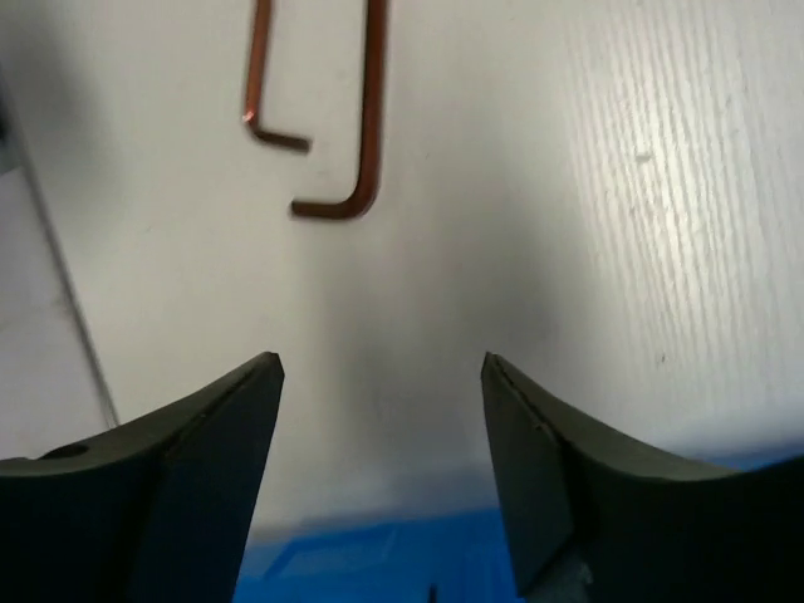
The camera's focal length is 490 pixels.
- In image terms, is the hex key @ (356, 206) left of the end effector? Answer yes or no.
- Yes.
- How far from the camera would you say the hex key @ (356, 206) is?
- Approximately 25.0 cm.
